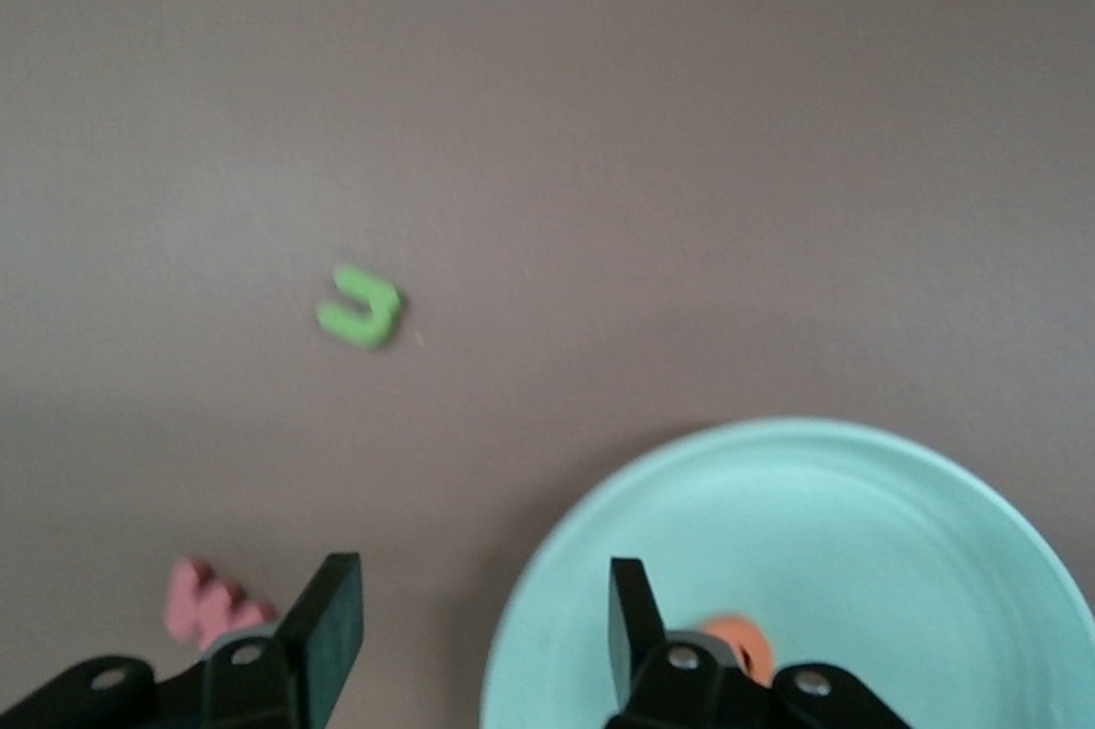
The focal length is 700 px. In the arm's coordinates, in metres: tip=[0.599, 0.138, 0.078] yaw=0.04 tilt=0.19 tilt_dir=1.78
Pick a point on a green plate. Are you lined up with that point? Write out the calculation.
Green plate: pixel (892, 535)
Spot straight below the gripper: (509, 525)
Offset right in the image: about 0.130 m
Offset up in the image: about -0.003 m
Image right, in the arm's axes = (cos(yaw), sin(yaw)) = (cos(0.04), sin(0.04)) = (0.999, 0.040)
Image up, in the arm's axes = (-sin(yaw), cos(yaw)) = (-0.040, 0.999)
Move = offset right * image right + offset up * image up = 0.130 * (0.999, 0.040) + (-0.003) * (-0.040, 0.999) = (0.130, 0.002) m
Target = tip + move = (0.599, 0.138) + (0.130, 0.002) = (0.729, 0.140) m
Distance to move = sqrt(0.130^2 + 0.002^2) = 0.130 m
Lined up (within 0.02 m)? 0.130 >= 0.02, so no
